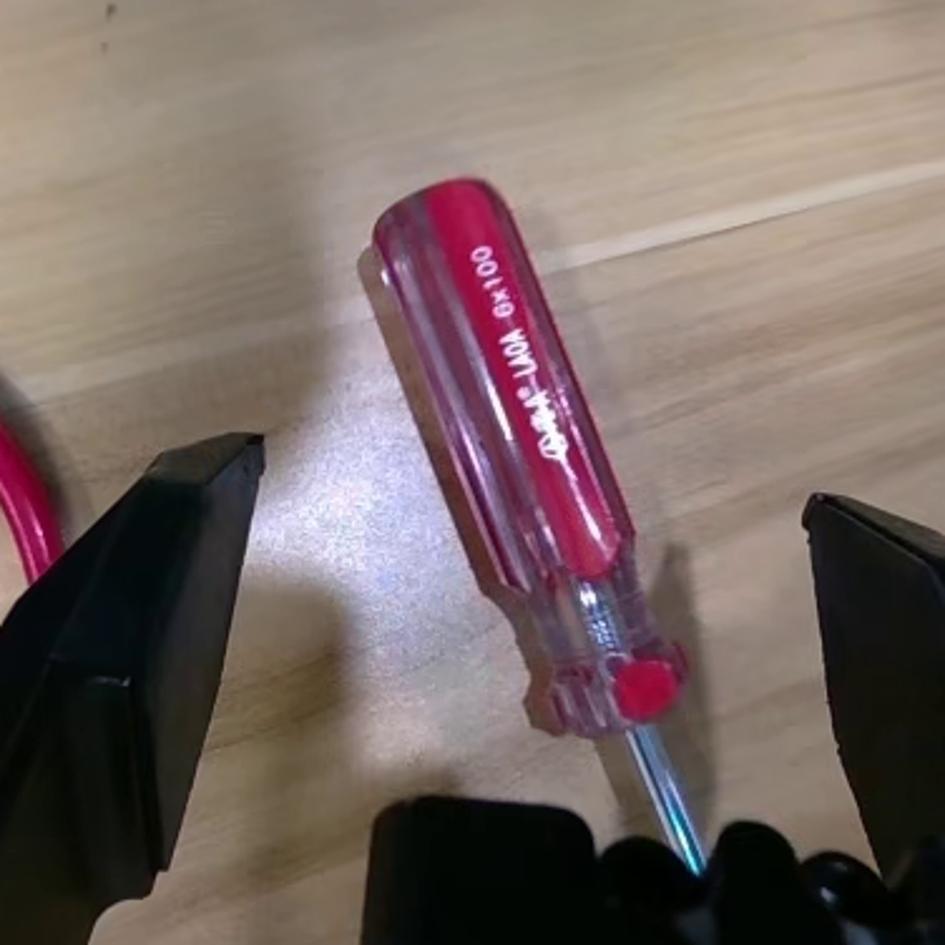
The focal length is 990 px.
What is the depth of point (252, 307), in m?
0.16
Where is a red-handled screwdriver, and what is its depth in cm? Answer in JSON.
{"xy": [503, 388], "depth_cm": 13.3}
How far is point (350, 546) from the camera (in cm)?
15.8
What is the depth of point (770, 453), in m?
0.17
